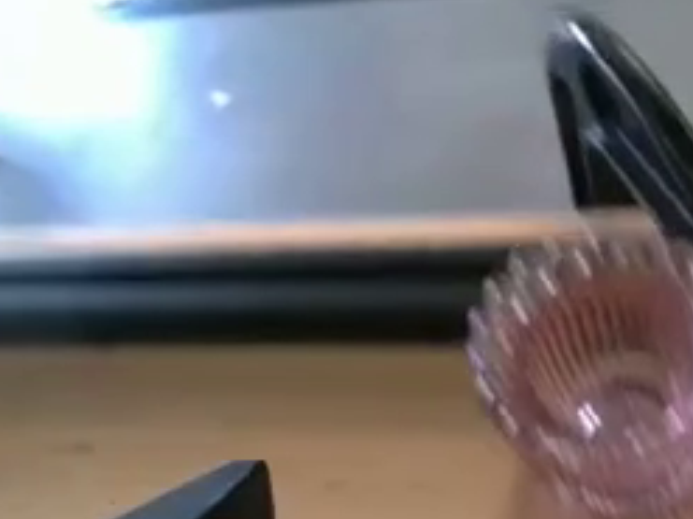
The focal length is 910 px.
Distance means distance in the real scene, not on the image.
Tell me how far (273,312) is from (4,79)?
6.446 ft

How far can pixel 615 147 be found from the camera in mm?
221

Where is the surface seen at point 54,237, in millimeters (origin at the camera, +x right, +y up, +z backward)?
(-83, 6, -293)

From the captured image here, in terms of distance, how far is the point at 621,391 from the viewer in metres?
0.133

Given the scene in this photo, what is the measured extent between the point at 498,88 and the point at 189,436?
142.0 centimetres

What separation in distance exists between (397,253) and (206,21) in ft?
5.994

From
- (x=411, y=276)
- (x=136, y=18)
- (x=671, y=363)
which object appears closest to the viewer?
(x=671, y=363)

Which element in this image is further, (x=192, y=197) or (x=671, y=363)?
(x=192, y=197)

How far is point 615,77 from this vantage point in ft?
0.680

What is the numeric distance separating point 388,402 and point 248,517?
13.5cm

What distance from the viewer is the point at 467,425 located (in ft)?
0.724

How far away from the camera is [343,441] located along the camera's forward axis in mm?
231

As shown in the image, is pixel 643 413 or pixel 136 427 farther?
pixel 136 427

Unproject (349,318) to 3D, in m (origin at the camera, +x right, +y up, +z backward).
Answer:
(0.002, -0.016, -0.241)

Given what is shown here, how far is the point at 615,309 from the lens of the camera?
13.2 centimetres

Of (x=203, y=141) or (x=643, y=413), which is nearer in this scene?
(x=643, y=413)

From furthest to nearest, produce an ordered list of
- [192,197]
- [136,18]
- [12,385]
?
1. [136,18]
2. [192,197]
3. [12,385]

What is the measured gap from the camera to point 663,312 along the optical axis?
0.424ft

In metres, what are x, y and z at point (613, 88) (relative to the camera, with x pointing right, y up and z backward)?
(0.063, 0.040, -0.210)

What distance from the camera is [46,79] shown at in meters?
2.017

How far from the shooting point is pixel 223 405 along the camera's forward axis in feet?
0.823

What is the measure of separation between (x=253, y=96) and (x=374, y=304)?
1.583 m

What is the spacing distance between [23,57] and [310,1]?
0.619 m
